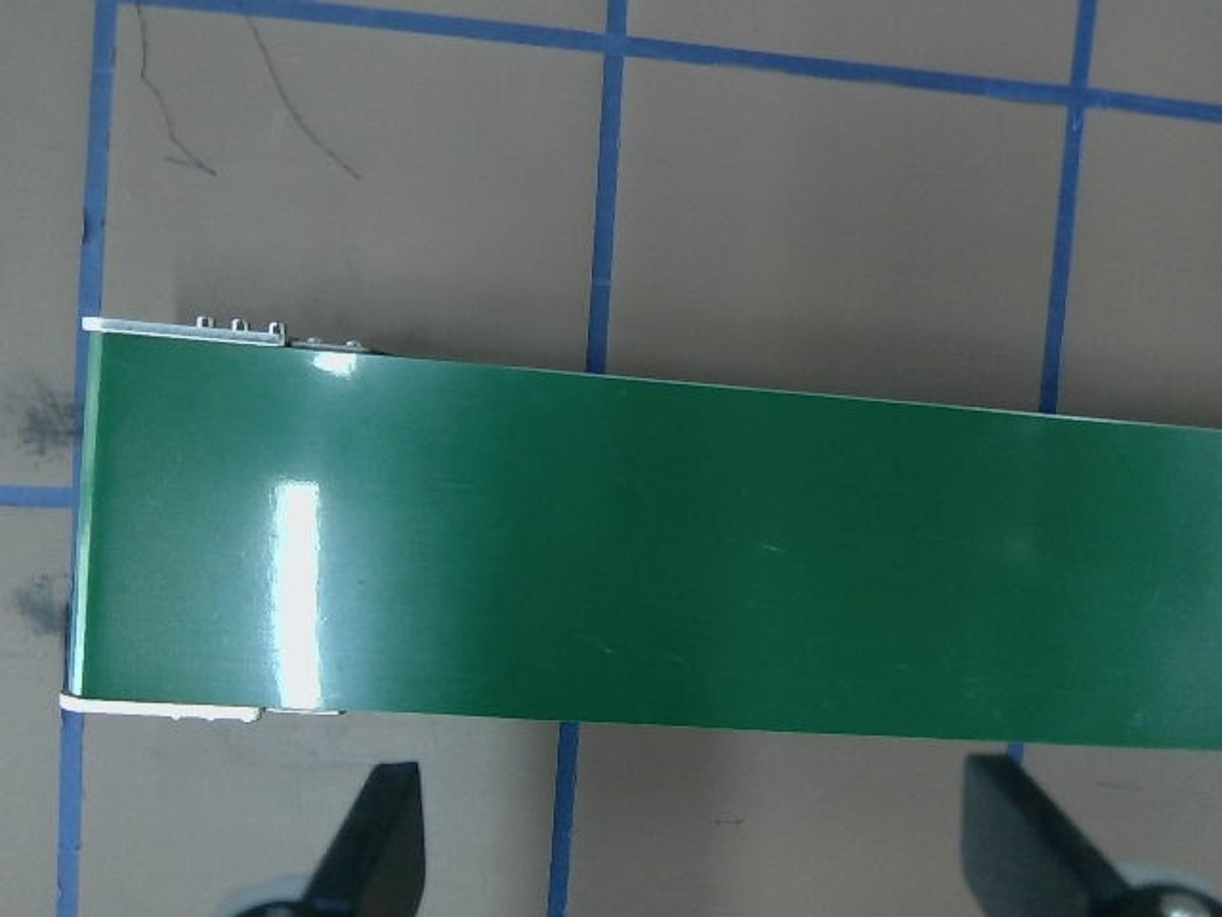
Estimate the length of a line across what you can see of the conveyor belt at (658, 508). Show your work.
Physical size ≈ 14.6 cm
Endpoints: (642, 722), (668, 383)
Apparent size = √((668 − 642)² + (722 − 383)²) = 340 px
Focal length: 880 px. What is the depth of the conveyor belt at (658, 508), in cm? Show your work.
Distance from the camera = focal length × physical size ÷ apparent size = 880 × 14.6 ÷ 340 = 37.8 cm
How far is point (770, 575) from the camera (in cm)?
38.6
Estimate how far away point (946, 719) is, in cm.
39.5
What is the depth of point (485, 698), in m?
0.37
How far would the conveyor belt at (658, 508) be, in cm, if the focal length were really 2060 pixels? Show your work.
Distance from the camera = focal length × physical size ÷ apparent size = 2060 × 14.6 ÷ 340 = 88.5 cm
